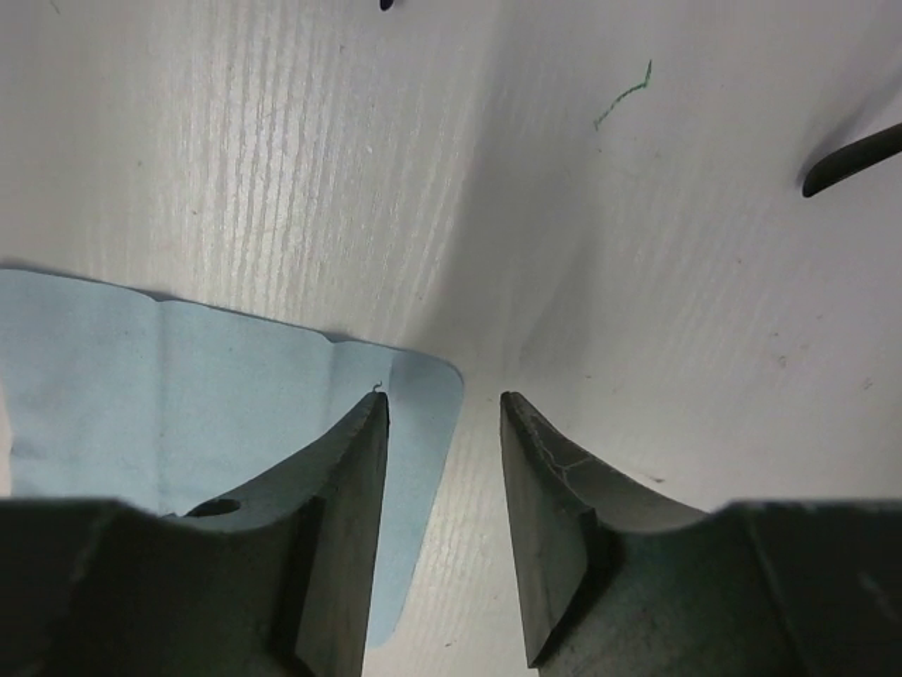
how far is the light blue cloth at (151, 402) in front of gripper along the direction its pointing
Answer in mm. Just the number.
8
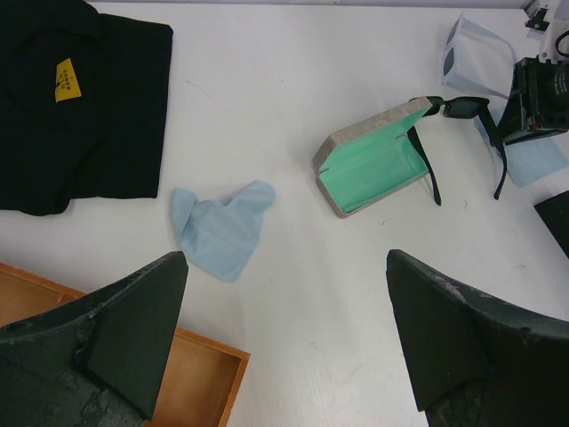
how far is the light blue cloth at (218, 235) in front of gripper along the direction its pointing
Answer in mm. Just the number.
146
